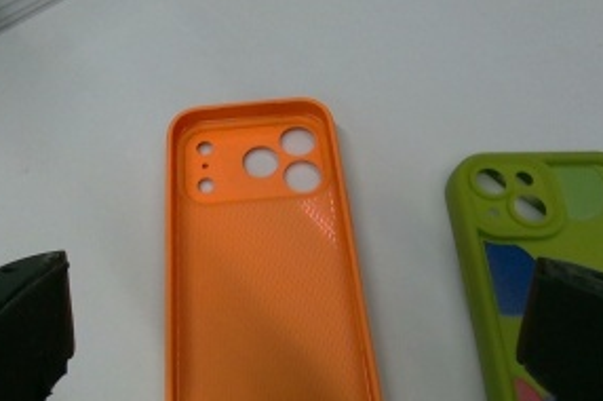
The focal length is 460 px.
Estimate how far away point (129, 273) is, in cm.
19.7
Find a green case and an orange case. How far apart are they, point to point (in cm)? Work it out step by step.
Green case: pixel (538, 205), depth: about 18.5 cm
Orange case: pixel (273, 389), depth: about 17.0 cm
Gap across the image: about 12.9 cm
Depth gap = 18.5 - 17.0 = 1.5 cm
Distance = sqrt(gap across the image^2 + depth gap^2) = sqrt(12.9^2 + 1.5^2) = 13.0 cm
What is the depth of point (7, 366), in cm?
6.8
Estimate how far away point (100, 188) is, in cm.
21.7
